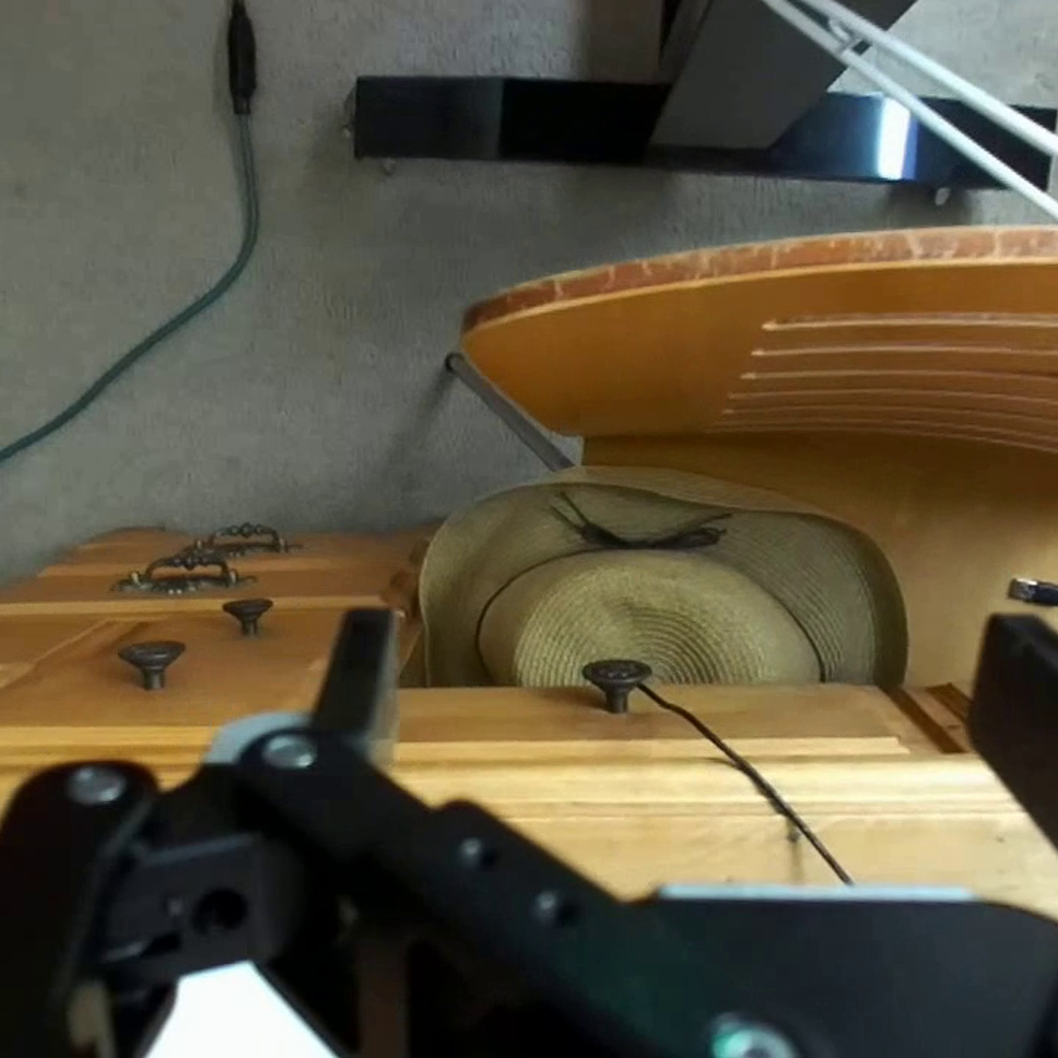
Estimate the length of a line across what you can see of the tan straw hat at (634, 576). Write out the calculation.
Physical size: about 32.2 cm
Opposite edges: (420, 577), (892, 575)
Size in the image = sqrt((892 - 420)^2 + (577 - 575)^2) = 472 px
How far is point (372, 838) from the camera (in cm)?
9.5
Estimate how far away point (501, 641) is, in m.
0.681
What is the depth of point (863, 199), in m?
1.055
